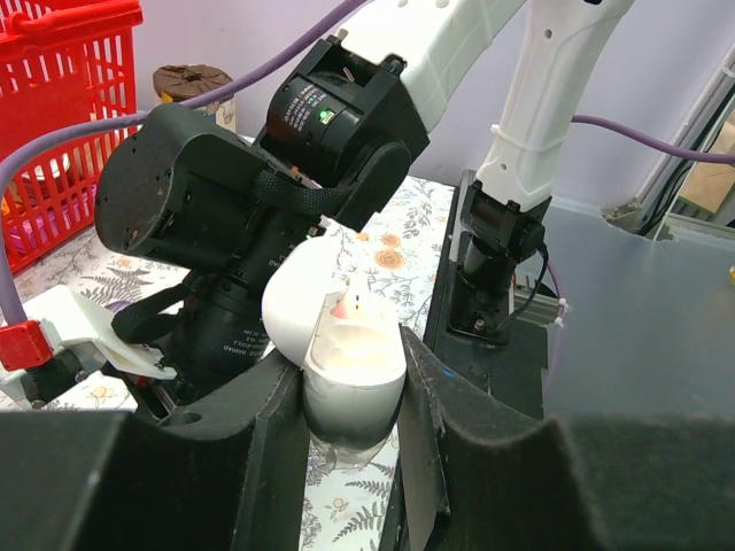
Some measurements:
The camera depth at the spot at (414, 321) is 20 inches.
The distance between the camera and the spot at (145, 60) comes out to 31 inches.
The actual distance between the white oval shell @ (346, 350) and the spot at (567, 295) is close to 22 inches.
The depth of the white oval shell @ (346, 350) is 4 inches.
